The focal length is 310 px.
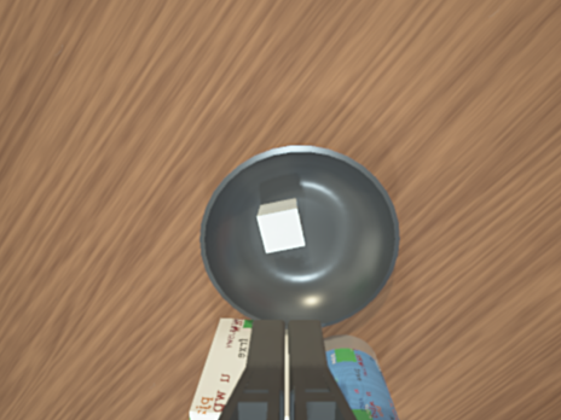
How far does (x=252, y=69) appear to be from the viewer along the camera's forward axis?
0.19 metres

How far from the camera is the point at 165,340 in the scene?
25.0 centimetres

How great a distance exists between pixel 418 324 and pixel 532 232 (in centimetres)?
10.6

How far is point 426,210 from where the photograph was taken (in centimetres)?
21.2

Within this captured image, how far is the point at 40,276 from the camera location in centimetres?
23.5

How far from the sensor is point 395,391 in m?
0.26

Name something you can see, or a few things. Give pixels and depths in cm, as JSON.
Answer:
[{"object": "cube", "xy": [281, 226], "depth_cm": 18.8}, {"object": "bowl", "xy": [331, 228], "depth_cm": 21.3}]

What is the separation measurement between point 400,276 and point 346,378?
8.1 cm

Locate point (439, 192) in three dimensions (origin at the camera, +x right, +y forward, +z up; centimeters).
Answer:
(11.0, 20.8, 1.2)

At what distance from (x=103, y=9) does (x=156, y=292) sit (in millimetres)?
187

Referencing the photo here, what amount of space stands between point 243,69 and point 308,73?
0.04 meters

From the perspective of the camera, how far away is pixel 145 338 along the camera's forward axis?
250 millimetres

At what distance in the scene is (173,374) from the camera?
0.853 ft

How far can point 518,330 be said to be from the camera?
0.24 metres

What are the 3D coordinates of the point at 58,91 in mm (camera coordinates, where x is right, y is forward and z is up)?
(-137, 196, 74)
